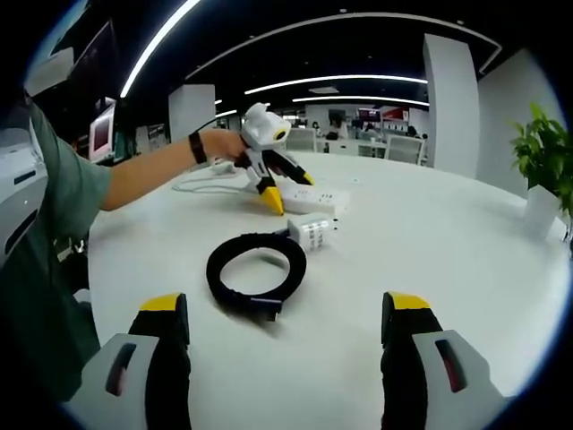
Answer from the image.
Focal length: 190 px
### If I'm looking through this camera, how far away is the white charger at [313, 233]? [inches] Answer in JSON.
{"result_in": 8.2}

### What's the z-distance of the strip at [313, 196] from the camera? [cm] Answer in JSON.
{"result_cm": 32.7}

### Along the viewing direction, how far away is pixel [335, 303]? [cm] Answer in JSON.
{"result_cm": 15.6}

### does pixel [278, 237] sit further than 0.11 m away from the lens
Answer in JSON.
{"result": true}

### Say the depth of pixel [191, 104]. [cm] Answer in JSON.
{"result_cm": 360.0}

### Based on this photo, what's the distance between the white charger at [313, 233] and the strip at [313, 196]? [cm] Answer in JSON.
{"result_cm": 13.1}

